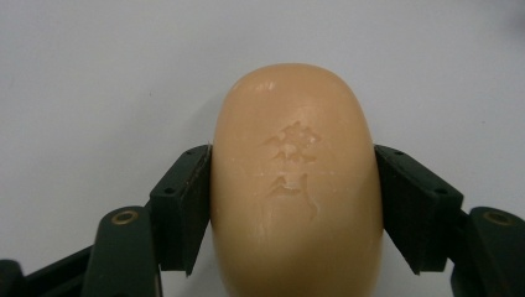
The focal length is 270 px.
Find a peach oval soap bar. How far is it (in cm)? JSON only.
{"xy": [297, 222], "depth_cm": 7.4}
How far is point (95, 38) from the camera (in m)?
0.160
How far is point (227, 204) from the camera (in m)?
0.079
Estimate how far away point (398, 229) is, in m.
0.080
